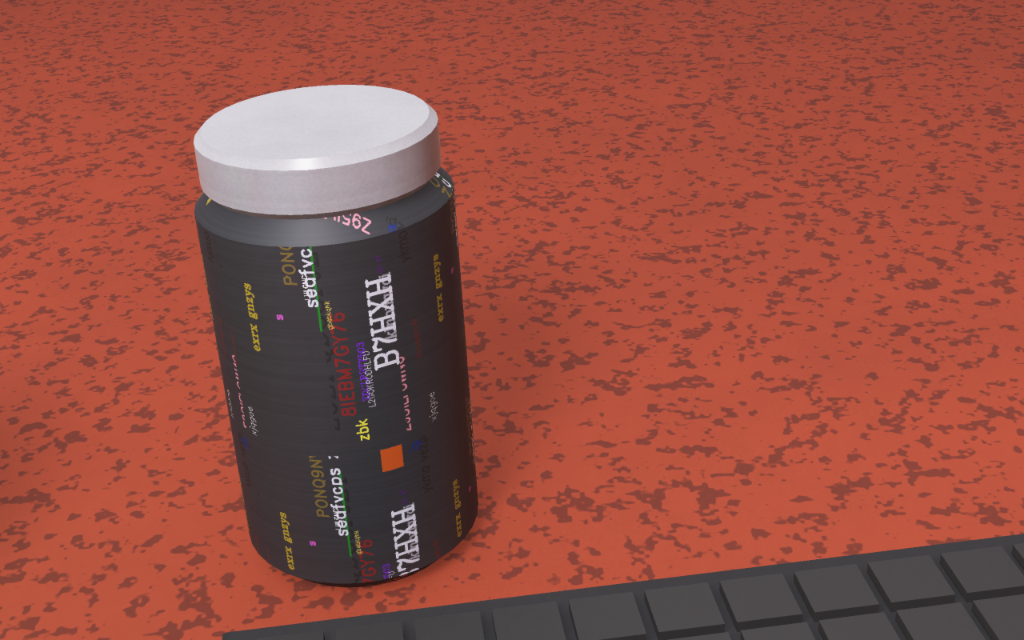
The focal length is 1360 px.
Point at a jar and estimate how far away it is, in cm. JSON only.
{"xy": [339, 329], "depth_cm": 32.9}
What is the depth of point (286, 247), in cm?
31.9
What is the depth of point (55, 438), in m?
0.450
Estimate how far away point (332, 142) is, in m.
0.323
